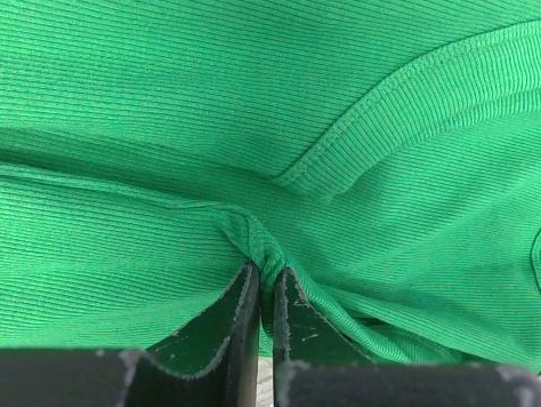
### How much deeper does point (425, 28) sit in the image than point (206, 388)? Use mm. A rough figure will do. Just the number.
98

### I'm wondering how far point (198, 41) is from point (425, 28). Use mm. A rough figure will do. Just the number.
79

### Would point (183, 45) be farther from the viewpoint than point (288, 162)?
No

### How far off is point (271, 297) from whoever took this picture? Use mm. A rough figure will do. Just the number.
155

